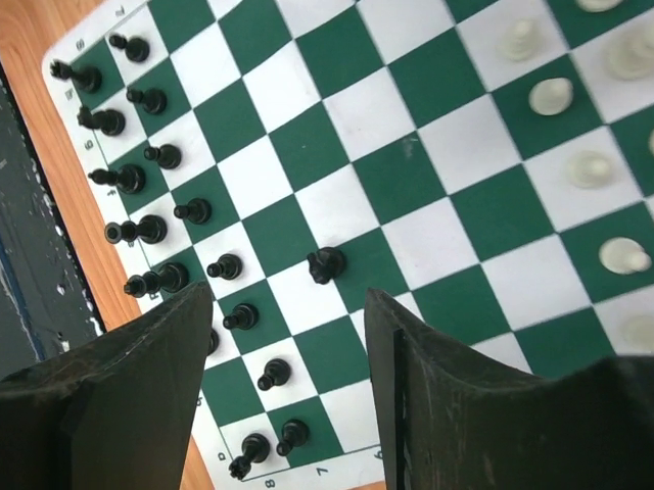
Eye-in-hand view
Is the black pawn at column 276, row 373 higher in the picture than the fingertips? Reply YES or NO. NO.
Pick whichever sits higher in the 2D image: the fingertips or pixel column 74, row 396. In the 2D image, the fingertips appear higher than pixel column 74, row 396.
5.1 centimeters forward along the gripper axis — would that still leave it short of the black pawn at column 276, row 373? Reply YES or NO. NO
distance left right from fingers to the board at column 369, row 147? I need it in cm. Something like 4.0 centimeters right.
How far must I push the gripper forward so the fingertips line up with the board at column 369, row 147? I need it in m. 0.104 meters from the fingertips.
